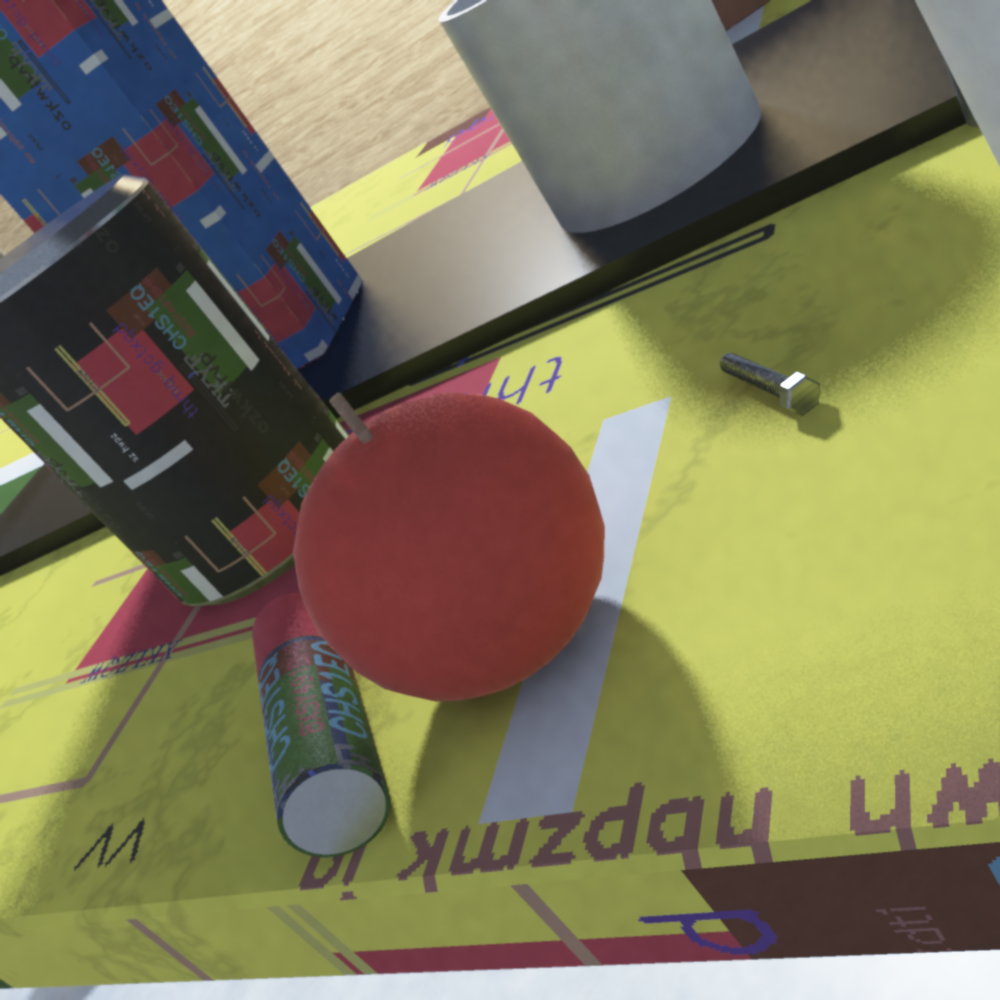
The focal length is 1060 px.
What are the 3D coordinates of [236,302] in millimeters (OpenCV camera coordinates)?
(-76, -57, 304)

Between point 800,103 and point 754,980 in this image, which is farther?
point 754,980

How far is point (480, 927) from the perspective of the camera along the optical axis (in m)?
0.189

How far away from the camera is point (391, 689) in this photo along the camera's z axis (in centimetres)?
20.1

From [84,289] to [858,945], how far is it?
22.5 cm

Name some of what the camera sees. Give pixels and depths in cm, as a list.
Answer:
- can (158, 394): 28.0 cm
- bolt (787, 389): 22.4 cm

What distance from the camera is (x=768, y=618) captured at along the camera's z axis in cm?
18.7

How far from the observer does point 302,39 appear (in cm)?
250.9

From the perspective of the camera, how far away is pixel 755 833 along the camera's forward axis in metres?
0.155

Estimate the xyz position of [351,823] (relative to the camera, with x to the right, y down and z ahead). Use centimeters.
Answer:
(-2.8, 6.0, 19.7)

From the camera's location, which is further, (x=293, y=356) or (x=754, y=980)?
(x=754, y=980)

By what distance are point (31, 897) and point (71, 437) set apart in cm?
11.5

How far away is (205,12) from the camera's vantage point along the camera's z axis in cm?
248.9

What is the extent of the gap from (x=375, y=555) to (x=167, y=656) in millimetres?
157

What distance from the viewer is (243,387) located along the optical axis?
0.966ft

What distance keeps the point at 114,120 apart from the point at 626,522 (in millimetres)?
260

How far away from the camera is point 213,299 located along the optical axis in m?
0.293

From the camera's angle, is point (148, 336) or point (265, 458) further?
point (265, 458)
